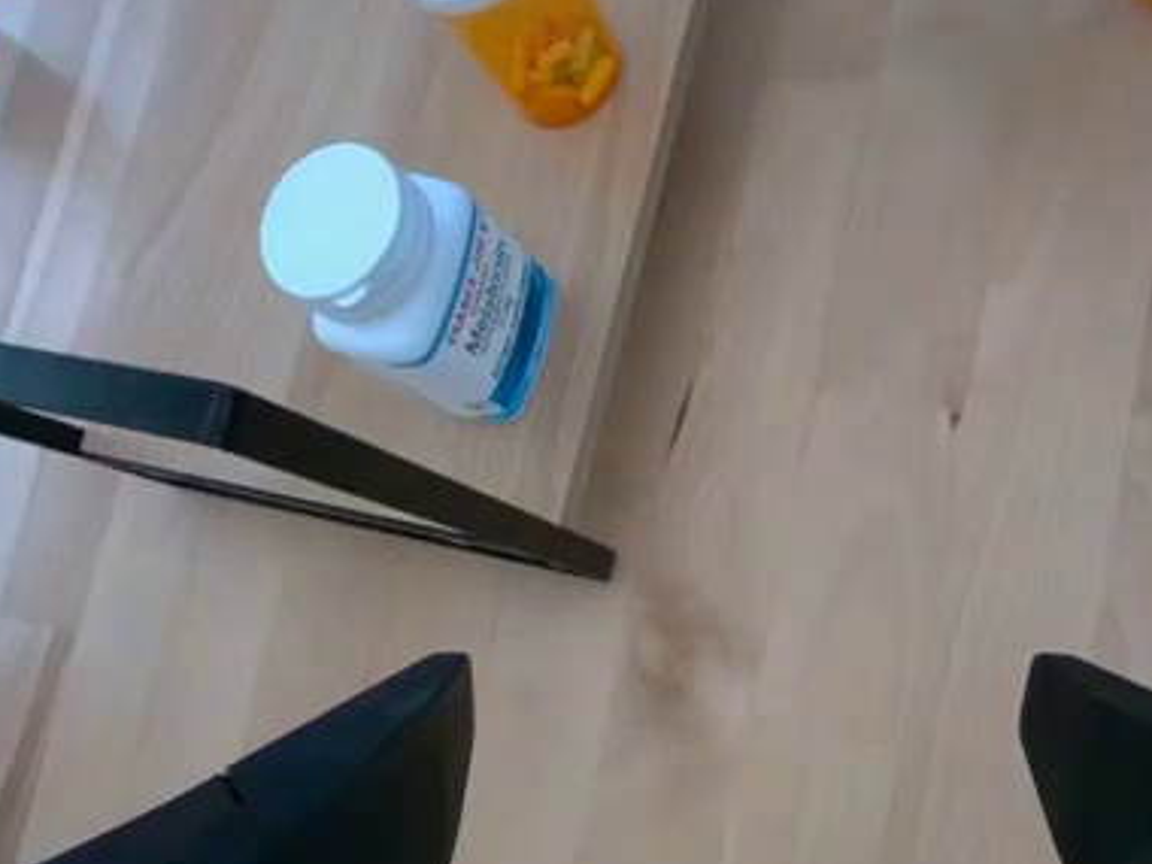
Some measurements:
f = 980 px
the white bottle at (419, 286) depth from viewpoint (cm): 24.1
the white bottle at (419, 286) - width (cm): 5.2
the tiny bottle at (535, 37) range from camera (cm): 27.7
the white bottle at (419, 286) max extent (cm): 8.5
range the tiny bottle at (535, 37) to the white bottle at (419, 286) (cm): 9.1
